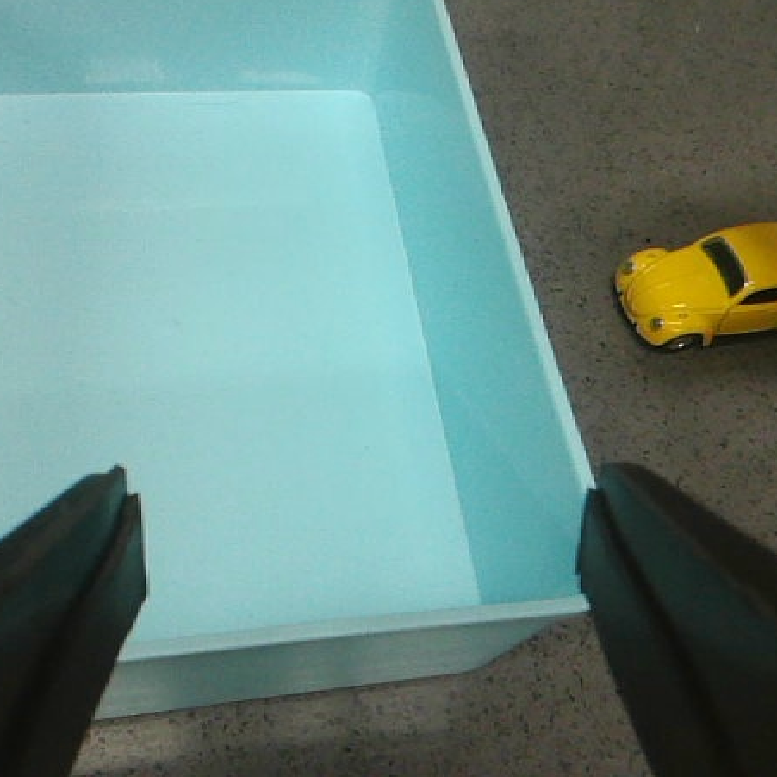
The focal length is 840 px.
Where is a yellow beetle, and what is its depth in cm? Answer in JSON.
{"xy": [753, 276], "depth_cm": 35.5}
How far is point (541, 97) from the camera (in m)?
0.467
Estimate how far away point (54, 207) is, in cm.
38.5
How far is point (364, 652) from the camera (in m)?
0.226
